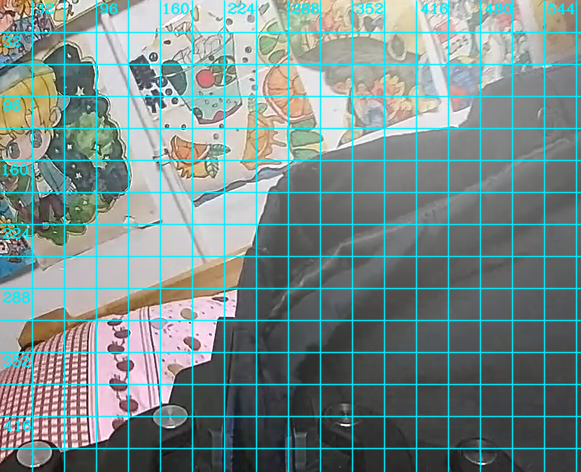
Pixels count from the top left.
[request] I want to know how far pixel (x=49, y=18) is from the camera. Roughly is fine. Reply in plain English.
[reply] The camera sees pixel (x=49, y=18) at a depth of 0.58 meters.
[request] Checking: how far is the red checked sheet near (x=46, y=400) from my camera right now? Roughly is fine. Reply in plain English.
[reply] The depth of the red checked sheet near (x=46, y=400) is 0.38 meters.
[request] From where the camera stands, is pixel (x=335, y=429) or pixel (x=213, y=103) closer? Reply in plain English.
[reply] In the depth comparison of pixel (x=335, y=429) and pixel (x=213, y=103), the closer one is pixel (x=335, y=429).
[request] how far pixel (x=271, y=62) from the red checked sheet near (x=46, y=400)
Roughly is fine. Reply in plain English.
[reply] The distance separating pixel (x=271, y=62) and the red checked sheet near (x=46, y=400) is roughly 0.61 meters.
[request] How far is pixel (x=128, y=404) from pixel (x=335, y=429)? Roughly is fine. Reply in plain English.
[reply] Pixel (x=335, y=429) lies at a distance from pixel (x=128, y=404) of about 0.39 meters.
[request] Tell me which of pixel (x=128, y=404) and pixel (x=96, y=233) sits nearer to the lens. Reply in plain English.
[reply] Of pixel (x=128, y=404) and pixel (x=96, y=233), the lower depth value goes to pixel (x=128, y=404).
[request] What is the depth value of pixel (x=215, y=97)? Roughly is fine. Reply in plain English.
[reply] The camera sees pixel (x=215, y=97) at a depth of 0.70 meters.
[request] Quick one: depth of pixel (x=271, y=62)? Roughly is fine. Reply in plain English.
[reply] The distance between the camera and pixel (x=271, y=62) comes out to 0.71 meters.
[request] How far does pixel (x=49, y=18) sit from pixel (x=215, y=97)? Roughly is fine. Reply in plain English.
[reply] The direct distance between pixel (x=215, y=97) and pixel (x=49, y=18) works out to 0.32 meters.
